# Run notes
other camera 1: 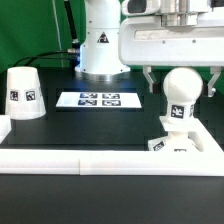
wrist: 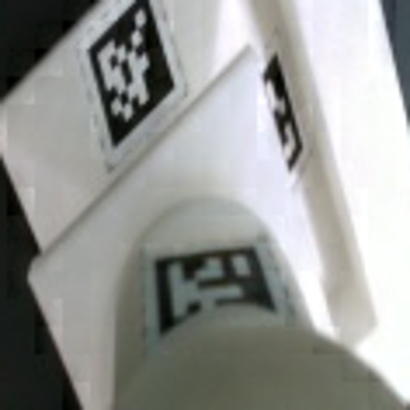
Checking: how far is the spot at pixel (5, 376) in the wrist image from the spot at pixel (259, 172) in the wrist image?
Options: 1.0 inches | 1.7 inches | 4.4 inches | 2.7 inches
4.4 inches
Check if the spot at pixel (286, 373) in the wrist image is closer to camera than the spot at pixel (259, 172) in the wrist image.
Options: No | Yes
Yes
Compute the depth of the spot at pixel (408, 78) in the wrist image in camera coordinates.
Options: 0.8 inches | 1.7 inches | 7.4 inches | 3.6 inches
7.4 inches
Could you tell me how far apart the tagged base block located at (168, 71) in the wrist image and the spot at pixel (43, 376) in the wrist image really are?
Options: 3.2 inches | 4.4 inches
3.2 inches
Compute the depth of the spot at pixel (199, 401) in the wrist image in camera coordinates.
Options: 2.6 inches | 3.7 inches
2.6 inches
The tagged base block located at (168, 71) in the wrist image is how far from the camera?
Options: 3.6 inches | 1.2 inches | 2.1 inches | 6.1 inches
6.1 inches
